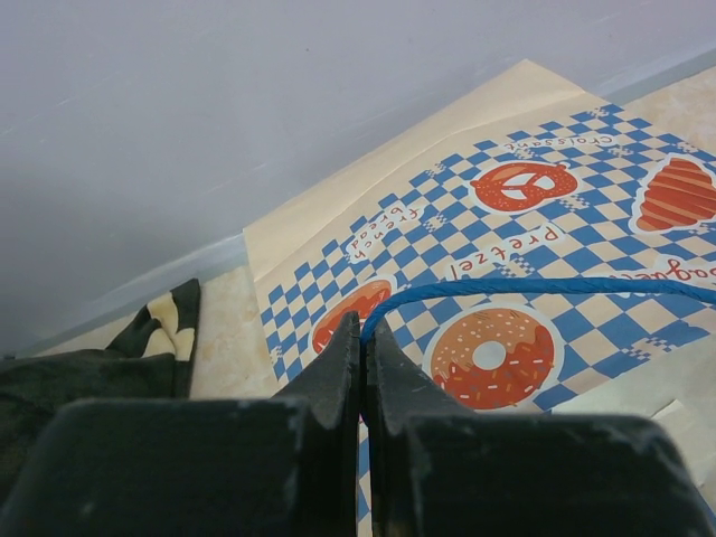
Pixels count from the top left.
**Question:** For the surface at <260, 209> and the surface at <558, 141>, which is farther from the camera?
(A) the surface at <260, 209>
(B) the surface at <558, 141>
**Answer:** (A)

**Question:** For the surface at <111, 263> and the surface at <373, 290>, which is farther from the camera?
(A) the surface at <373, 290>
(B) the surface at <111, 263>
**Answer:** (B)

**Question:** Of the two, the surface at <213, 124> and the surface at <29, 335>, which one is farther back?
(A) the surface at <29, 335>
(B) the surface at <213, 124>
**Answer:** (A)

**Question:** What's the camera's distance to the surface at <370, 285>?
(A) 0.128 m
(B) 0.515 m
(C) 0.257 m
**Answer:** (C)

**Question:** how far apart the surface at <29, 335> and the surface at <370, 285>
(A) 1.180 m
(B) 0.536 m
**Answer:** (B)

